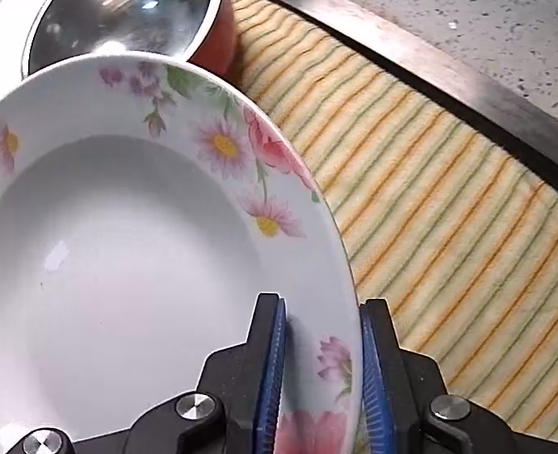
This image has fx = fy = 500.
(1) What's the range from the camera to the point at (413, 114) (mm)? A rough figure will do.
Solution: 216 mm
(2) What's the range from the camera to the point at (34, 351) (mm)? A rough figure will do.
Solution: 170 mm
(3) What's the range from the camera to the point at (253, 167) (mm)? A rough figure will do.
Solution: 133 mm
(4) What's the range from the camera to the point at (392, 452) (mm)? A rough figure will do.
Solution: 75 mm
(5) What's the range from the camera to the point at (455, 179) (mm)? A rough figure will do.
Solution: 201 mm
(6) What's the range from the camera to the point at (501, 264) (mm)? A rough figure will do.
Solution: 186 mm
